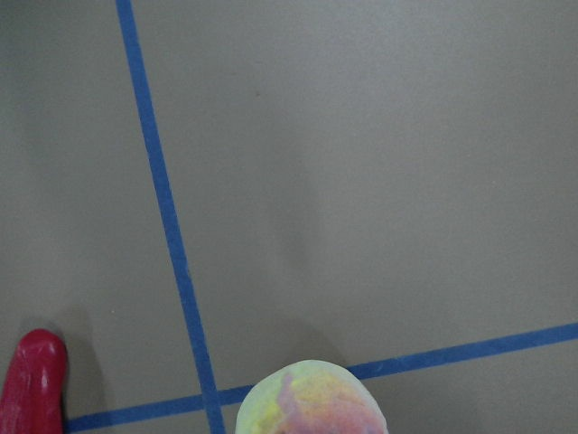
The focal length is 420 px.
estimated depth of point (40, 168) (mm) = 279
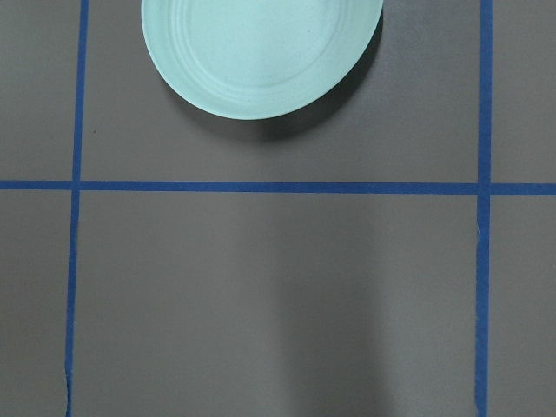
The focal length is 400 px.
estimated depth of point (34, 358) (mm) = 446
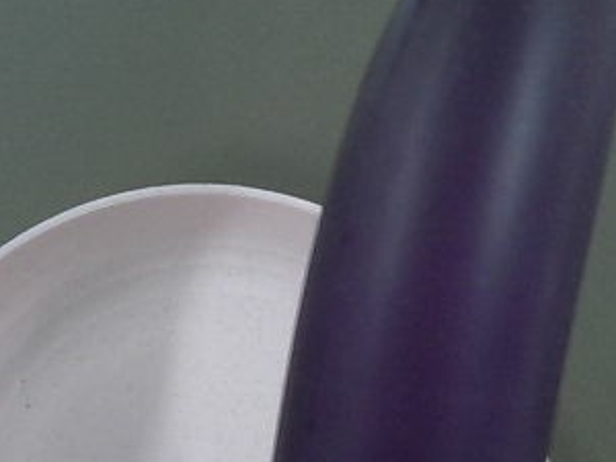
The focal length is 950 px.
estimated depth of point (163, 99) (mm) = 317
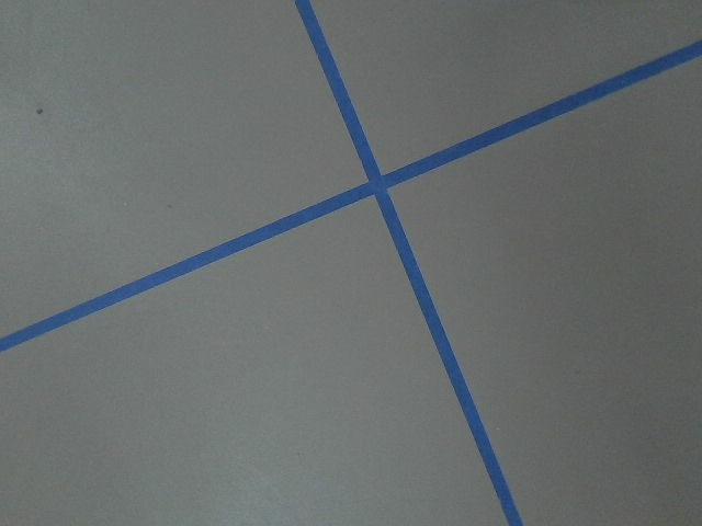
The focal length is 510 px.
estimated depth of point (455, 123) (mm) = 370
